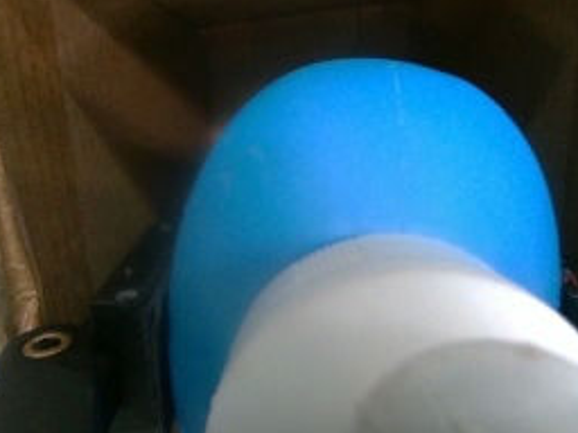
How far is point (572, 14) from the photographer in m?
0.087

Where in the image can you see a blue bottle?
[373, 172]

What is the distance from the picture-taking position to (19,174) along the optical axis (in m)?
0.072

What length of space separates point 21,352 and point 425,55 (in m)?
0.180

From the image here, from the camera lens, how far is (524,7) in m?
0.099

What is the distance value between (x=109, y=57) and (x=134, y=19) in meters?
0.022

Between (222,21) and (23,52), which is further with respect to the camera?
(222,21)

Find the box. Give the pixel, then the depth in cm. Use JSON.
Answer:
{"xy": [34, 149], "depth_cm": 7.6}

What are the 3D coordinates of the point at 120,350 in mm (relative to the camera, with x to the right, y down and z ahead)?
(-26, 21, 75)

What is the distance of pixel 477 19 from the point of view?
132 mm

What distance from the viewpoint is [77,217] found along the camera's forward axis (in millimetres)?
83

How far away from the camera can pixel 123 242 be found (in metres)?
0.101

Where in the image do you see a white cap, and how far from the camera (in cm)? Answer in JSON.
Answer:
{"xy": [418, 386], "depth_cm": 4.9}

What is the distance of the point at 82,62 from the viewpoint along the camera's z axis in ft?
0.313

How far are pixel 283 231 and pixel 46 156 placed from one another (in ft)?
0.136

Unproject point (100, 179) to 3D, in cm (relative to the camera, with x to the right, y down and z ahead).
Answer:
(-3.6, -0.7, 9.3)

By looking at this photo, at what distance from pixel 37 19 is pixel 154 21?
0.208ft

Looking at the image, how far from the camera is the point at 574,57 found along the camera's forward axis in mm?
87

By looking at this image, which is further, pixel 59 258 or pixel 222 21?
pixel 222 21

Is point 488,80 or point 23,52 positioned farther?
point 488,80
